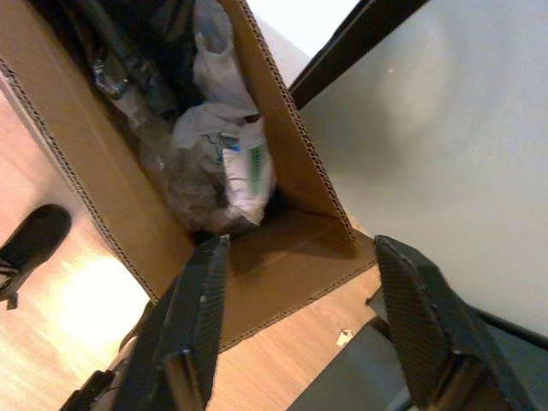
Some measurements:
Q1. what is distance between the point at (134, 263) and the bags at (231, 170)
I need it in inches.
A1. around 7.2 in

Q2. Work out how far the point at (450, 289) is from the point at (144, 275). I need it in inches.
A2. around 8.0 in

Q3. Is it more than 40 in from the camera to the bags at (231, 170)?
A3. no

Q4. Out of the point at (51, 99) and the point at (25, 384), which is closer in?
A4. the point at (51, 99)

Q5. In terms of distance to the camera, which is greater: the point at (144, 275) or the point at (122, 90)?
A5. the point at (122, 90)

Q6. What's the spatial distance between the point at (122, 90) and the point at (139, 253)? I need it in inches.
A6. around 7.8 in

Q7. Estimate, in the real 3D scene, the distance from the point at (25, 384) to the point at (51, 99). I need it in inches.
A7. around 24.9 in

